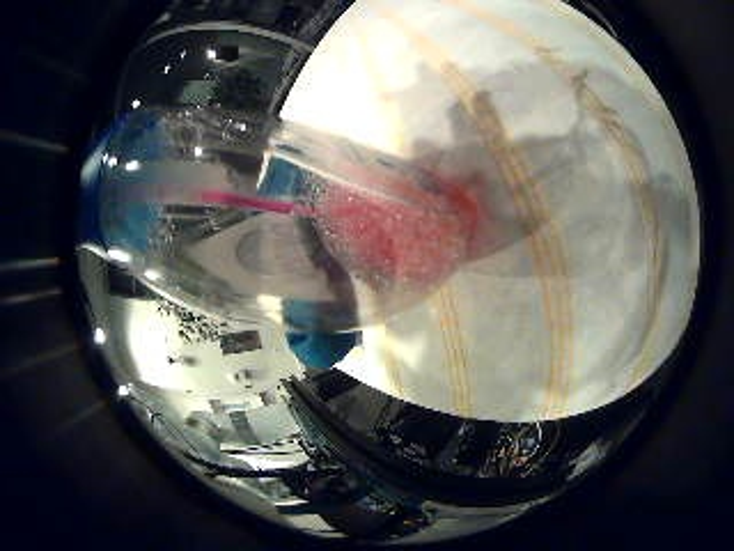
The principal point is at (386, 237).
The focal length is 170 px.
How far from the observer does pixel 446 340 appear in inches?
4.00

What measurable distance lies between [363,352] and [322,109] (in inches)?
15.02

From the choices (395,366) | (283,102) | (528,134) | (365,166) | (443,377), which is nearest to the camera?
(365,166)

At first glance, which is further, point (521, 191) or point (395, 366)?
point (395, 366)

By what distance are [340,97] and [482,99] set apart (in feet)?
0.731

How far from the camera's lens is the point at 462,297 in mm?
98

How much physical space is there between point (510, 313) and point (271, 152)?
0.116 m

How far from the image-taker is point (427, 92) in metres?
0.118

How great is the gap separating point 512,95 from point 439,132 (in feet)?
0.189

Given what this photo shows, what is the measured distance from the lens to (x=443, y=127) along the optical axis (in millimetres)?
109

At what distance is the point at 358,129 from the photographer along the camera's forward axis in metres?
0.176

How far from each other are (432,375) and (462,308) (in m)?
0.066

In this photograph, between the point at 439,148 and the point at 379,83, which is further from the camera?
the point at 379,83

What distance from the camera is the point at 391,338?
0.134 m

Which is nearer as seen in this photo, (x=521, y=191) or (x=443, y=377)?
(x=521, y=191)

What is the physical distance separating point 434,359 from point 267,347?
2822mm

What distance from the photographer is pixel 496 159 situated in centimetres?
8.6

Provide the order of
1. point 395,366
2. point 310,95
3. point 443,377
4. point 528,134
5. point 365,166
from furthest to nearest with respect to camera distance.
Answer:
point 310,95 → point 395,366 → point 443,377 → point 528,134 → point 365,166

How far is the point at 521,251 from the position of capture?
0.077 metres

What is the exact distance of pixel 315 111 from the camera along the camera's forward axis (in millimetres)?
284

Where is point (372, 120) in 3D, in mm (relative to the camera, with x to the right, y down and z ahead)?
(-22, -112, 161)

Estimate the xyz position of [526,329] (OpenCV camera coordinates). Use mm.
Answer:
(73, 57, 70)

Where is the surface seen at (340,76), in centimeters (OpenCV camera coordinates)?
(-9.4, -26.6, 23.1)
